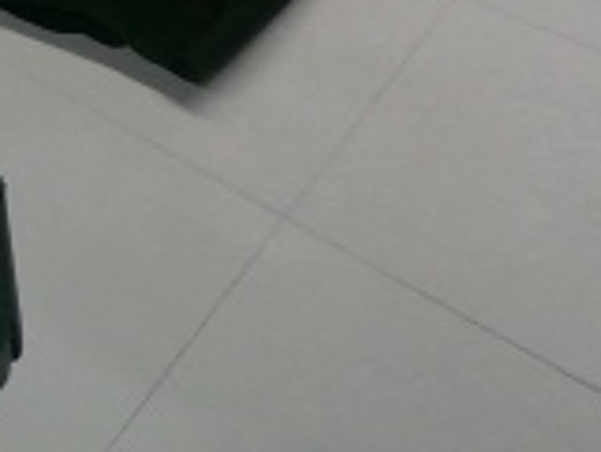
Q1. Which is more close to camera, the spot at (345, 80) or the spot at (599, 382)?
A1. the spot at (599, 382)

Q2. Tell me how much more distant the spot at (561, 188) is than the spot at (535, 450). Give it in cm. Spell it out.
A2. three centimetres

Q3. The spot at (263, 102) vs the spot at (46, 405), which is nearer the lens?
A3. the spot at (46, 405)

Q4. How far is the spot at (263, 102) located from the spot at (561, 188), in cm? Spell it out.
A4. nine centimetres

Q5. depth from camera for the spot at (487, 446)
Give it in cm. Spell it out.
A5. eighteen centimetres

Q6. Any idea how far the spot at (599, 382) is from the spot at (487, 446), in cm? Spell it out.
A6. three centimetres

